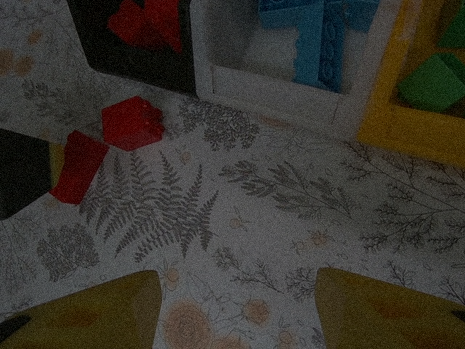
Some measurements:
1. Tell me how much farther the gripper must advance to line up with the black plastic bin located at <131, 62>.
0.186m.
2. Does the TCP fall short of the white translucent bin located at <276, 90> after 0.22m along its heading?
No.
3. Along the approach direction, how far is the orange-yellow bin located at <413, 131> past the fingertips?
0.086m.
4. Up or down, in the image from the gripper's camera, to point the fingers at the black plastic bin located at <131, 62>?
Up.
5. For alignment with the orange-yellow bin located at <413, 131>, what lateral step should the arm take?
Right: 0.102m.
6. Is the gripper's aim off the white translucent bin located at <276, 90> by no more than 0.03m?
No.
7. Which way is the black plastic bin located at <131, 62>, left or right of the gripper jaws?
Left.
